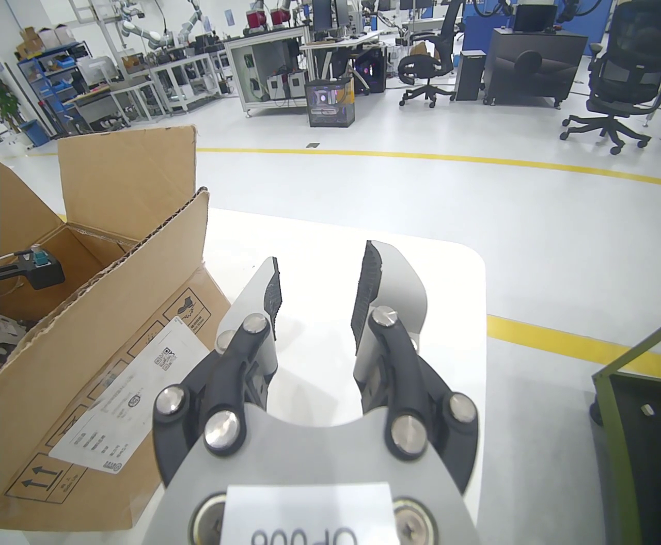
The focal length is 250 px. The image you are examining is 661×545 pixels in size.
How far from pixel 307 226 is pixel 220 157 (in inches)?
95.68

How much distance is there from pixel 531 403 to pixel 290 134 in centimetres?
284.9

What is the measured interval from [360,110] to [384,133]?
83.5 centimetres

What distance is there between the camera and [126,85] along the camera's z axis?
3801mm

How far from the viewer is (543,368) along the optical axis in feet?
2.528

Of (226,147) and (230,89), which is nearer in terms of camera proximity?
(226,147)

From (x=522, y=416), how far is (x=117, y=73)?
6332mm

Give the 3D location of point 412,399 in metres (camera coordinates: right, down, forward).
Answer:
(0.023, 0.035, 0.063)

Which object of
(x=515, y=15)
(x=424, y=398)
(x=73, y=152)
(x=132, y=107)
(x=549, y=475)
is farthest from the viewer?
(x=132, y=107)

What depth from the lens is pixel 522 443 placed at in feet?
2.083

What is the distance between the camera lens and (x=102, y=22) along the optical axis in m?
3.564

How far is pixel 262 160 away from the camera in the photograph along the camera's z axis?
90.46 inches

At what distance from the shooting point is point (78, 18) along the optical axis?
3.635 m

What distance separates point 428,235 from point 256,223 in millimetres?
1075

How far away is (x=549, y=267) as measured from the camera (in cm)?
108.7

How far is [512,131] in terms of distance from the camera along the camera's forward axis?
6.910ft

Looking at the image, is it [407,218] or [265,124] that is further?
[265,124]

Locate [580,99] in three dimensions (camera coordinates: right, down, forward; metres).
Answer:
(3.005, -1.920, 2.541)

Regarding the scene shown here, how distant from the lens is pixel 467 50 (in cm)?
268.6

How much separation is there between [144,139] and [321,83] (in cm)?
282.3

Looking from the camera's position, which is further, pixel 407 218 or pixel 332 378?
pixel 407 218

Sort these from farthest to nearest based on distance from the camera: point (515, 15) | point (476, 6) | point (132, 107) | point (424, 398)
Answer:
point (132, 107)
point (476, 6)
point (515, 15)
point (424, 398)

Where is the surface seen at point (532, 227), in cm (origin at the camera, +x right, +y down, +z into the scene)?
(114.0, -19.5, 128.4)
